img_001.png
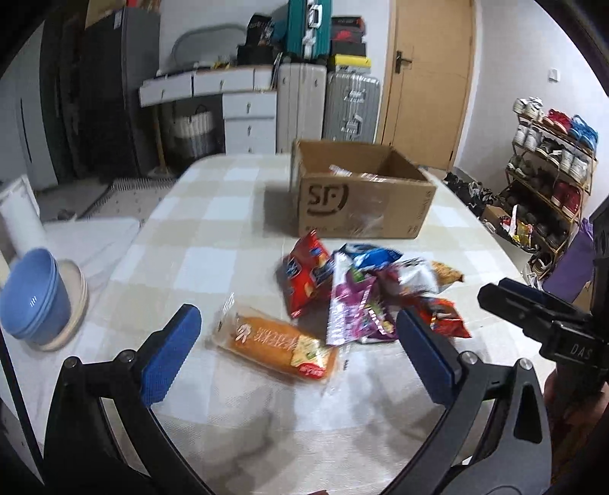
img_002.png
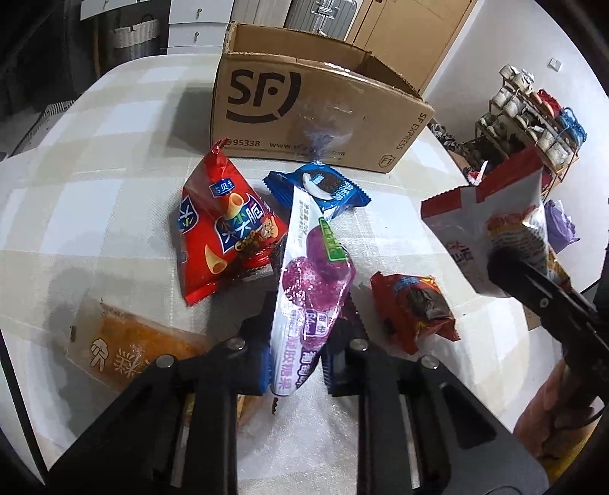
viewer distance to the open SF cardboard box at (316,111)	20 cm
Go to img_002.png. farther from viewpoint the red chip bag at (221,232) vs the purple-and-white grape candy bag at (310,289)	The red chip bag
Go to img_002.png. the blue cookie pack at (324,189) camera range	20 cm
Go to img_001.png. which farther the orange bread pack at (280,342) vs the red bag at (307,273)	The red bag
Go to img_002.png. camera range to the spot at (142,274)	15 cm
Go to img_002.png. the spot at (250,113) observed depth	19 cm
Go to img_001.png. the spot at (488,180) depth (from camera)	205 cm
